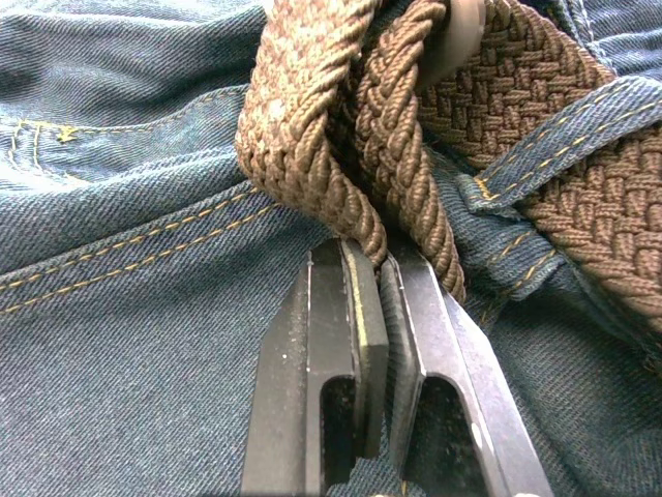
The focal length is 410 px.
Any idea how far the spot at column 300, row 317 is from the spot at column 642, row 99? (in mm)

I'd say 75 millimeters.

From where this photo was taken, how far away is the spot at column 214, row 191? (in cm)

Somewhere near 9 centimeters.

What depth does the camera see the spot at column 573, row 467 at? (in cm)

Around 9 centimeters.

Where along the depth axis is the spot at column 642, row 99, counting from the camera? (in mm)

It's about 75 millimeters away.

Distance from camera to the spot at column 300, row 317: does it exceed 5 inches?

No

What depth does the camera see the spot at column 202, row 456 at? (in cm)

I'd say 9 centimeters.

